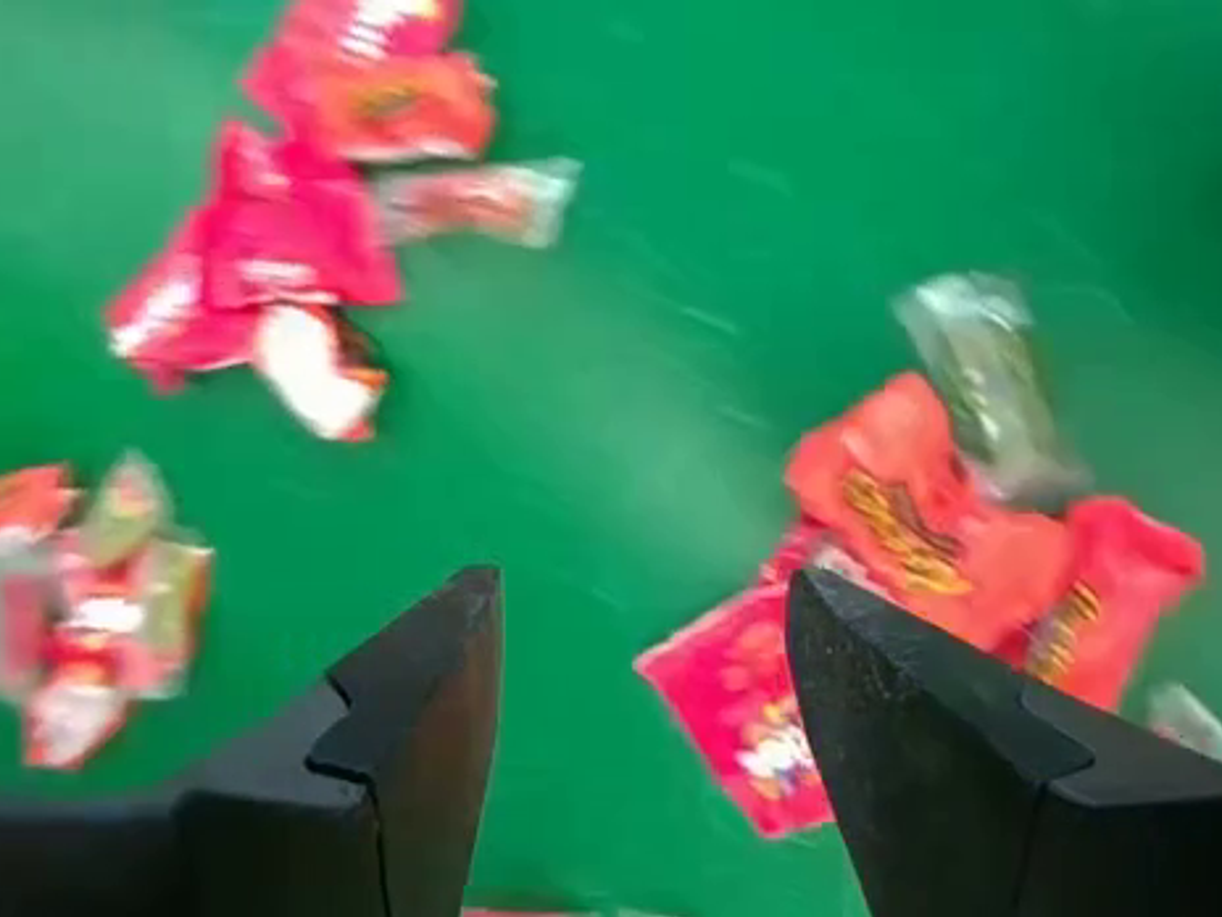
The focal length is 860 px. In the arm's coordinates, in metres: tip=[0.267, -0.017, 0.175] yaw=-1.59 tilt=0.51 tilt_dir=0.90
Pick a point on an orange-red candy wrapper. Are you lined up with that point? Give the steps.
Orange-red candy wrapper: pixel (967, 557)
Where the gripper would land: (841, 503)
Gap right in the picture: about 0.036 m
Gap up in the picture: about -0.013 m
Picture right, in the arm's axes = (cos(yaw), sin(yaw)) = (cos(-1.59), sin(-1.59)) = (-0.019, -1.000)
Picture up, in the arm's axes = (-sin(yaw), cos(yaw)) = (1.000, -0.019)
Move = gap right * picture right + gap up * picture up = 0.036 * (-0.019, -1.000) + (-0.013) * (1.000, -0.019) = (-0.014, -0.036) m
Goal = tip + move = (0.267, -0.017) + (-0.014, -0.036) = (0.253, -0.053) m
Distance to move = sqrt((-0.014)^2 + (-0.036)^2) = 0.039 m
Lined up (within 0.02 m)? 0.039 >= 0.02, so no
